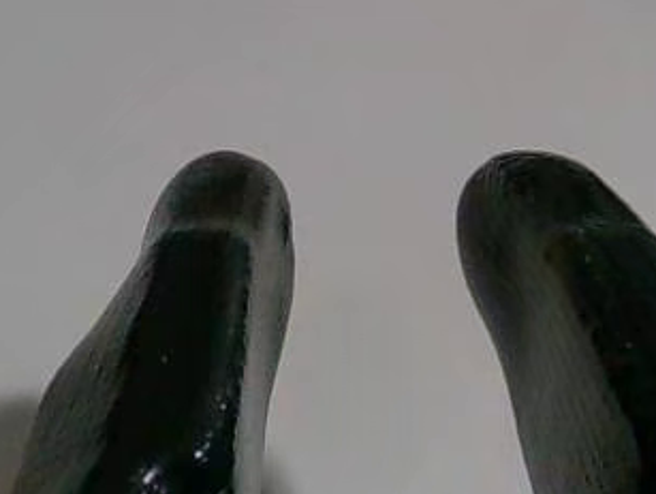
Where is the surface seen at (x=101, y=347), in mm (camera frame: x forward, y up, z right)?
(71, -8, -18)

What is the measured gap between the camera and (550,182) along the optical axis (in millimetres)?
92

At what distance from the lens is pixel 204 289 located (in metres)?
0.073

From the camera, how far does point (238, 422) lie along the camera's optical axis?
0.215ft

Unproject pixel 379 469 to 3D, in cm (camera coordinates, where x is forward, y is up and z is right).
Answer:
(12.3, -3.0, 0.7)

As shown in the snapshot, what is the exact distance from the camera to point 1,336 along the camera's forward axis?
123mm

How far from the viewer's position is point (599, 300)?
7.2 centimetres

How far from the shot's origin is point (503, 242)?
0.092m

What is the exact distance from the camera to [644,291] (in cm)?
7.1

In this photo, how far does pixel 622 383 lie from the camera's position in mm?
67

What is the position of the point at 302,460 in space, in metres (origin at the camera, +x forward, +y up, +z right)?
(0.121, -0.029, -0.004)

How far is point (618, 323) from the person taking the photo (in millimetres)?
70
